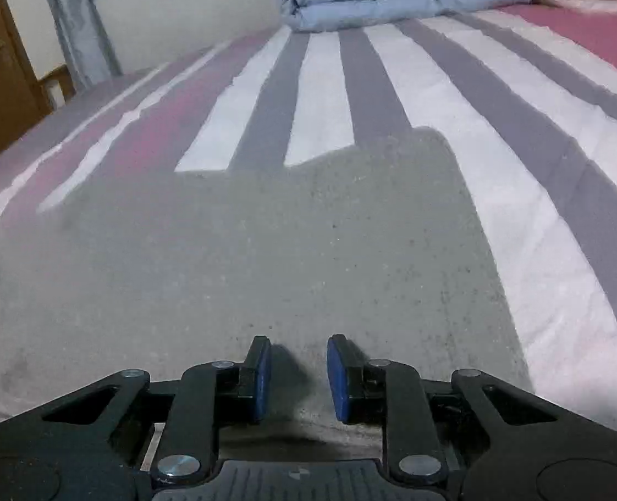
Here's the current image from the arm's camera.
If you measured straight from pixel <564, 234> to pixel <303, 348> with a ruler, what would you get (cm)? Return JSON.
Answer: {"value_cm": 12.7}
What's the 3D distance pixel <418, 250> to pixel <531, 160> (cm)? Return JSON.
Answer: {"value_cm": 10.6}
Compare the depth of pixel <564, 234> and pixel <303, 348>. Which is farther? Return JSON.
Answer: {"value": "pixel <564, 234>"}
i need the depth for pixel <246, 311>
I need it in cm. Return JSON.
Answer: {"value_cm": 16.1}
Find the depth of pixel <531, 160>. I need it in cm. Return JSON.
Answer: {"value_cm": 21.2}
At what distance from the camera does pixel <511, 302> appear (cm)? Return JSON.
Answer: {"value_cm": 14.3}
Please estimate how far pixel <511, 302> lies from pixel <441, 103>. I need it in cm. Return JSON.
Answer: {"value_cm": 21.5}
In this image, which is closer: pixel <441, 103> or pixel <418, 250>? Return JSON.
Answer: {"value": "pixel <418, 250>"}
